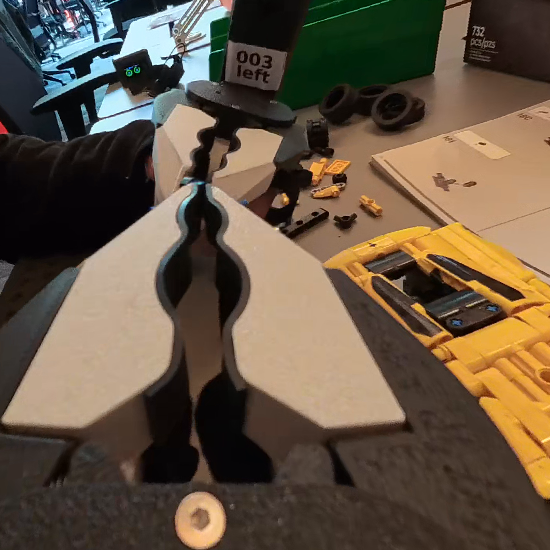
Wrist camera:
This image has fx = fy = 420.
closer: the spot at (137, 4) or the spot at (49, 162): the spot at (49, 162)
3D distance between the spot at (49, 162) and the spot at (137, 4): 310 cm
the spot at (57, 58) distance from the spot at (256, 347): 537 cm
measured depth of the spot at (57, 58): 415 cm
